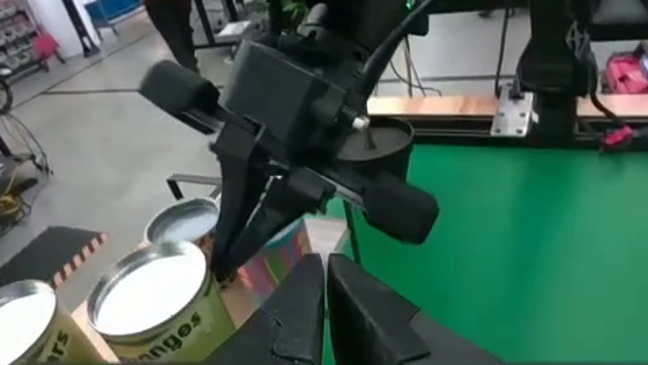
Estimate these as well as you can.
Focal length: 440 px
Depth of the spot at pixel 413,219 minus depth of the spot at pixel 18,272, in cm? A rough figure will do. -184 cm
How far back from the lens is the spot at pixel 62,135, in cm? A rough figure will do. 355 cm
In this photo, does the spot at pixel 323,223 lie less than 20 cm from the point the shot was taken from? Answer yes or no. No
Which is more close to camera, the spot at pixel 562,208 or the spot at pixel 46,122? The spot at pixel 562,208
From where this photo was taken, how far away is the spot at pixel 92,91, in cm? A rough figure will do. 443 cm
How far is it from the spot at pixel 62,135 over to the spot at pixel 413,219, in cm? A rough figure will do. 405 cm
